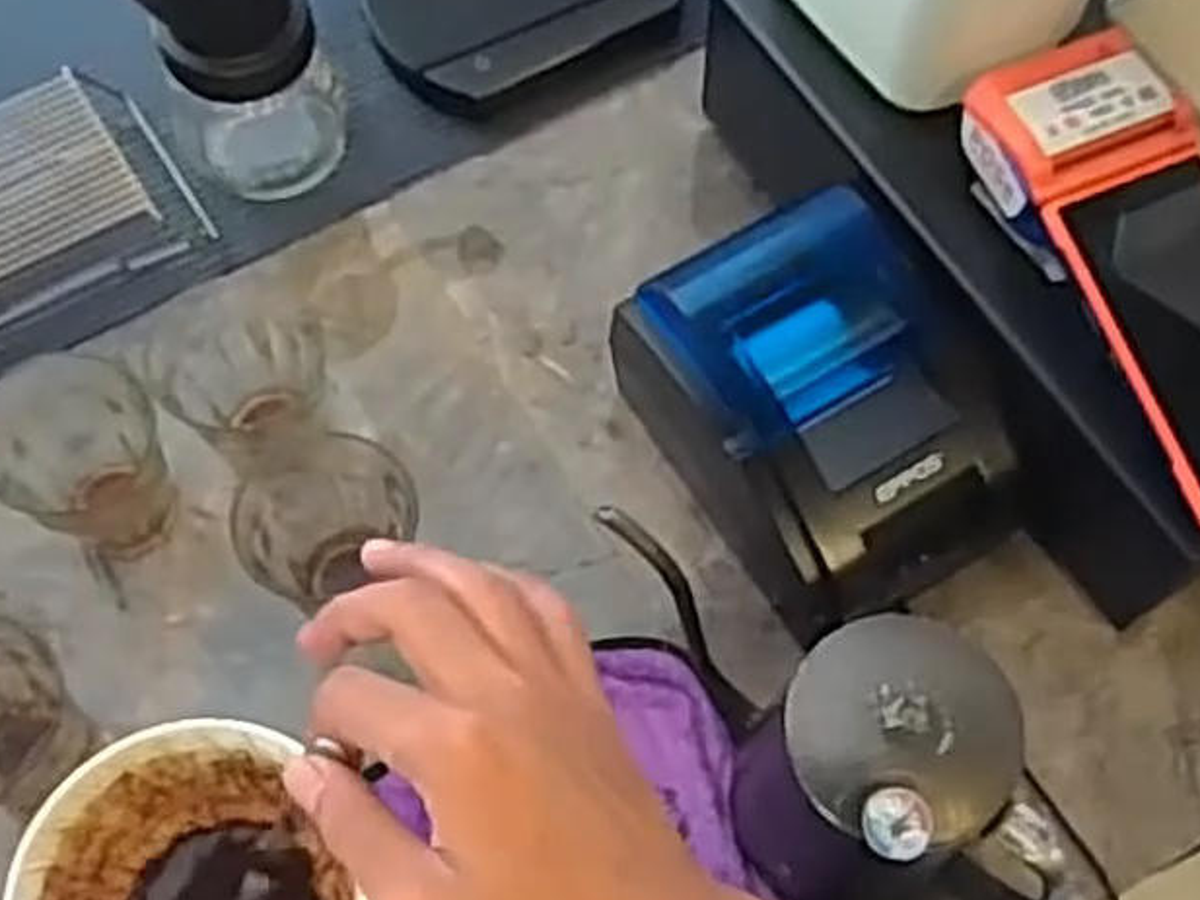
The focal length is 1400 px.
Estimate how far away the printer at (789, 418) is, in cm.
64.6
